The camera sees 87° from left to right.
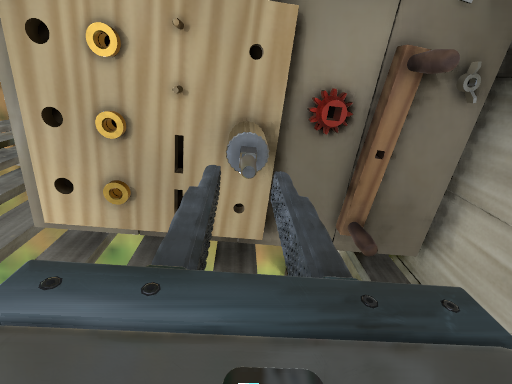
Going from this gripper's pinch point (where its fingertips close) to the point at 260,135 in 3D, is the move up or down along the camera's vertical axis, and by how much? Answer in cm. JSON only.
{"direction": "up", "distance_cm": 5.1}

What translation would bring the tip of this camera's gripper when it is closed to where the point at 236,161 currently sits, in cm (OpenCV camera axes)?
(-1.3, -2.5, 7.4)

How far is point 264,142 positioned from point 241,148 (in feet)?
0.086

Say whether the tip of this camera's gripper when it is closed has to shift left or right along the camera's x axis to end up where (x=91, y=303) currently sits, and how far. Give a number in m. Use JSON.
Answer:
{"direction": "left", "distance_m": 0.031}

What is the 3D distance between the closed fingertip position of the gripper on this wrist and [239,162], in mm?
57

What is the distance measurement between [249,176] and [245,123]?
0.371ft

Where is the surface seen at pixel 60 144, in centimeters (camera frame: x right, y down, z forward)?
(-24.4, -5.9, 33.6)

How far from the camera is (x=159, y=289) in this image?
0.069 metres

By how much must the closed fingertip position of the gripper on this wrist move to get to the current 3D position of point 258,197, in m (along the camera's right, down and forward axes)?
(0.011, 0.015, 0.169)

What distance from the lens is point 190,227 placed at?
11.6cm

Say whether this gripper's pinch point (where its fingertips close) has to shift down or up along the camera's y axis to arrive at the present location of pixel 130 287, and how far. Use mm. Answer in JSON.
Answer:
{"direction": "down", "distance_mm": 31}

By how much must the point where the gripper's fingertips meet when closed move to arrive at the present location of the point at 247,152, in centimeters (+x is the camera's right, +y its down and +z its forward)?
(-0.1, -3.1, 4.7)

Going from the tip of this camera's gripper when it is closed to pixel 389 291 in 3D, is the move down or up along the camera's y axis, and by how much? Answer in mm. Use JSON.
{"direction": "down", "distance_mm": 36}

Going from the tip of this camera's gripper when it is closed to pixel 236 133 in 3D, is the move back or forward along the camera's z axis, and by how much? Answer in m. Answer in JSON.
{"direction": "forward", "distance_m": 0.075}

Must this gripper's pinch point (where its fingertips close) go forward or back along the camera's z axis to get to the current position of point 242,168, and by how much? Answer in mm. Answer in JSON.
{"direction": "forward", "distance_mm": 20}

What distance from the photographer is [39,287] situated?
65 millimetres

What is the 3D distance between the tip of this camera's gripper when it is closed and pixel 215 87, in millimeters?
165

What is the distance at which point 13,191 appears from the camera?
1.903ft

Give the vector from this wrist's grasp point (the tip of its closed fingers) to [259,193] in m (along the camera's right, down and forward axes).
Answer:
(0.012, 0.009, 0.167)

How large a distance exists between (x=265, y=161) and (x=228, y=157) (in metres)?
0.039
